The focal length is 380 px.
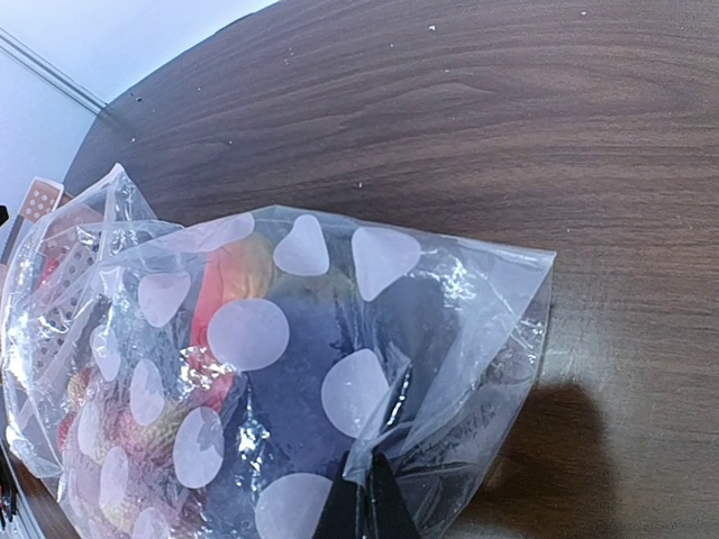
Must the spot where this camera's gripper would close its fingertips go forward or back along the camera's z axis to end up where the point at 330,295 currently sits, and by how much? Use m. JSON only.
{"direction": "forward", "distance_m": 0.030}

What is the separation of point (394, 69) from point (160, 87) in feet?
1.39

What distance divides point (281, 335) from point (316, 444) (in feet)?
0.12

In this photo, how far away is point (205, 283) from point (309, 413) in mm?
64

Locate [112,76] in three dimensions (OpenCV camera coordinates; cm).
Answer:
(-51.0, -38.6, 58.7)

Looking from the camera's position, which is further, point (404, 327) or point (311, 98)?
point (311, 98)

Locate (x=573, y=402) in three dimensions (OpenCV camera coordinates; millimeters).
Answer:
(78, 50, 121)

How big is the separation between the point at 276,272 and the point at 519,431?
0.11 meters

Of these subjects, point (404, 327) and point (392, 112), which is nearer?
point (404, 327)

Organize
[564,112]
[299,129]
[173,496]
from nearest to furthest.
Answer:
[173,496] < [564,112] < [299,129]

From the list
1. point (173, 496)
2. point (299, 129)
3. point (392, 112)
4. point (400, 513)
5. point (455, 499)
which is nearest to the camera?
point (400, 513)

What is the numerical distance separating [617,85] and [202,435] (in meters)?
0.24

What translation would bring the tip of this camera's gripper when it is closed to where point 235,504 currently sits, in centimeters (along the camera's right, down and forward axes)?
(-4.0, 1.6, 0.1)

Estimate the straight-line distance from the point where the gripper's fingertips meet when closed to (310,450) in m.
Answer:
0.02

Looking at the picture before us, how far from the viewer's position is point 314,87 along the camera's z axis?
26.5cm

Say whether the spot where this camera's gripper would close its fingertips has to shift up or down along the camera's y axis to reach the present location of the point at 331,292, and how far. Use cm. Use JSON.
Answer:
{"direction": "up", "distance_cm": 4.6}

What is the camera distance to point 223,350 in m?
0.12

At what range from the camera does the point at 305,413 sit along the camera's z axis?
10.3 cm

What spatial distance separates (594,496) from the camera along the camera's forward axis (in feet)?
0.34

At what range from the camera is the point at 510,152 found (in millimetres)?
171

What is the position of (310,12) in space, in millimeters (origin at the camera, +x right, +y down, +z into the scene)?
(-55, -258, 325)

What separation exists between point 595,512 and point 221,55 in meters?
0.52

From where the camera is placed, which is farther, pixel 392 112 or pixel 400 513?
pixel 392 112

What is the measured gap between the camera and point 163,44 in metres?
0.50

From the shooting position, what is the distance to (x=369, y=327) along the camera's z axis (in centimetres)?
11.7

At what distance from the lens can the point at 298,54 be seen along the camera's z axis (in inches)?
11.73

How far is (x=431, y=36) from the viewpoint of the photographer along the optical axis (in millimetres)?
228
